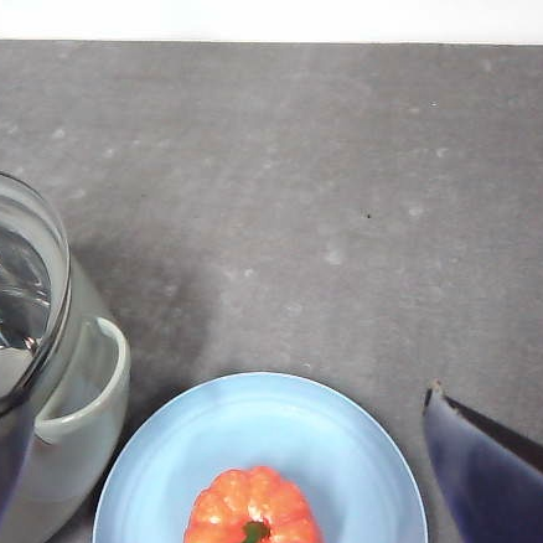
Relative to my fingertips, how far to the side is the pumpkin near x=252, y=527? Answer: Right: 1.2 centimetres.
Relative to my fingertips, how far to the side is the plate near x=357, y=471? Answer: Right: 8.3 centimetres.
How far past the fingertips, in the pointing direction, is the pumpkin near x=252, y=527? Answer: 11.9 centimetres.
Up or down relative to the camera picture to get the arm pointing at the pumpkin near x=252, y=527? Answer: Down.
